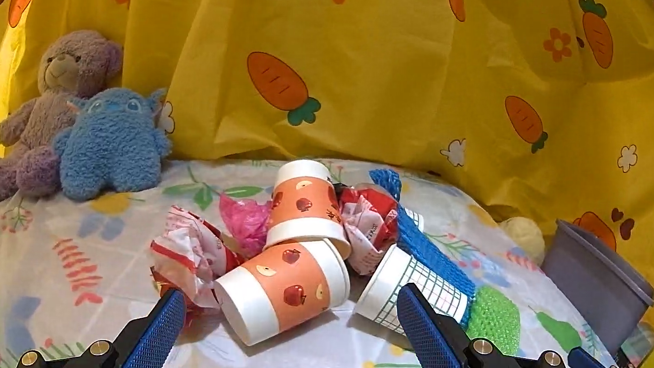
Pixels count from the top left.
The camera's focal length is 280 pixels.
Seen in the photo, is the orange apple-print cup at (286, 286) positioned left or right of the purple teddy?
Right.
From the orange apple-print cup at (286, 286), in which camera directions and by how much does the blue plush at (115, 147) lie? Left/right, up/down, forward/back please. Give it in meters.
Left: 0.253 metres; up: 0.144 metres; forward: 0.167 metres.
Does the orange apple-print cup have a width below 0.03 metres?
No.
